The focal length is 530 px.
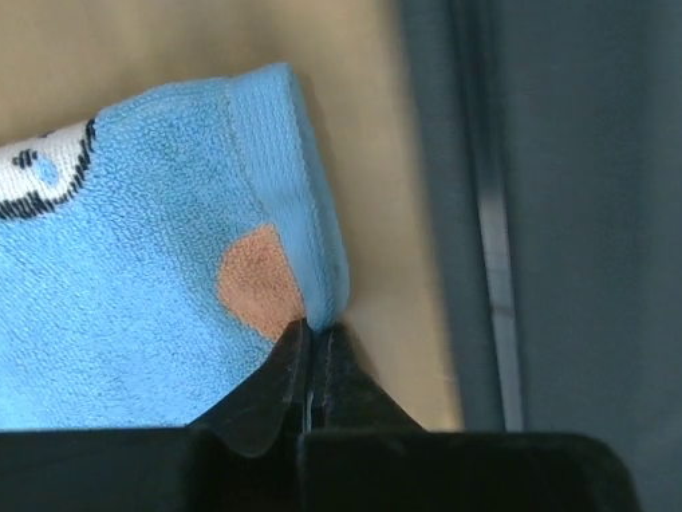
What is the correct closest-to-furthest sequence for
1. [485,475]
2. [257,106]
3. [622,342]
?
1. [485,475]
2. [257,106]
3. [622,342]

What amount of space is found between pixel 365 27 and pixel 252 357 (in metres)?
0.091

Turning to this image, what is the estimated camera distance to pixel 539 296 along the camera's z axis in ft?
0.518

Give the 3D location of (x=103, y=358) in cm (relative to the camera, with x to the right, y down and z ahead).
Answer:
(-6.9, 3.0, 15.0)

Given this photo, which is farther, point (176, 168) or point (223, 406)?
point (176, 168)

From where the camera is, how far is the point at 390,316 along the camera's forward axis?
0.160 meters

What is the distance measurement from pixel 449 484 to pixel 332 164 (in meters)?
0.114

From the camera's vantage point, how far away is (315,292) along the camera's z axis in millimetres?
137

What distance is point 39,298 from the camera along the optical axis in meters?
0.141

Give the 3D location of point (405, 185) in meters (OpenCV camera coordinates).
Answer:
(0.017, -0.019, 0.142)

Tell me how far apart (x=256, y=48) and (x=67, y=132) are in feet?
0.160

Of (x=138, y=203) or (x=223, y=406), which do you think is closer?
(x=223, y=406)

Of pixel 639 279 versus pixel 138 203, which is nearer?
pixel 138 203

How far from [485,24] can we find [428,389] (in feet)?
0.361

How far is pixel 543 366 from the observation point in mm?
170

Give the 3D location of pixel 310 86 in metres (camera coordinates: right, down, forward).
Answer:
(-0.008, -0.041, 0.130)

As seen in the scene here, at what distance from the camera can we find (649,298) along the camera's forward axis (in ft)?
0.520

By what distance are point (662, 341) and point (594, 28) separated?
0.100 meters

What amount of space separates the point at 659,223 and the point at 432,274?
6.5cm

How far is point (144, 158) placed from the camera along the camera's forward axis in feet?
0.405

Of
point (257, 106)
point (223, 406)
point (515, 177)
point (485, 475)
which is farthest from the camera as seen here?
point (515, 177)

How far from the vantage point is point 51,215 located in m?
0.129

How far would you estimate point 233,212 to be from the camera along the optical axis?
0.131 m
